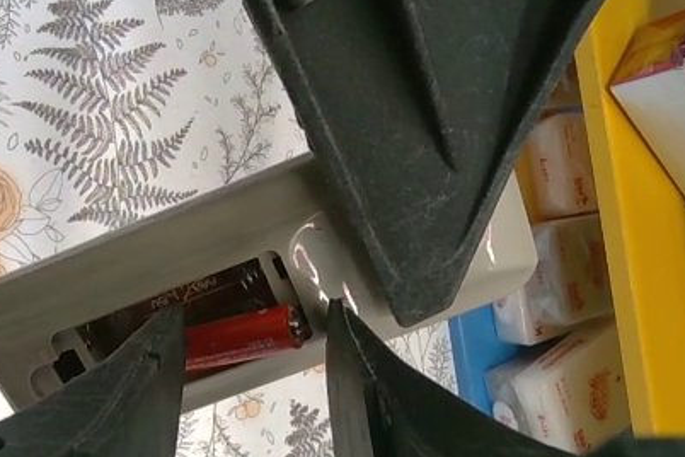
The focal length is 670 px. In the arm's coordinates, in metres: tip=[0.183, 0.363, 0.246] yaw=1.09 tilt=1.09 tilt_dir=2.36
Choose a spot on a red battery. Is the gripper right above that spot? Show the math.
Red battery: pixel (251, 336)
Spot straight below the gripper: (255, 320)
Offset right in the picture ≈ -0.002 m
Offset up in the picture ≈ -0.003 m
Picture right, in the arm's axes = (cos(yaw), sin(yaw)) = (cos(1.09), sin(1.09)) = (0.462, 0.887)
Picture up, in the arm's axes = (-sin(yaw), cos(yaw)) = (-0.887, 0.462)
Move = offset right × picture right + offset up × picture up = -0.002 × (0.462, 0.887) + (-0.003) × (-0.887, 0.462) = (0.002, -0.003) m
Target = tip + move = (0.183, 0.363) + (0.002, -0.003) = (0.185, 0.360) m
Distance to move = √(0.002² + (-0.003)²) = 0.004 m
Lined up (within 0.02 m)? 0.004 < 0.02, so yes
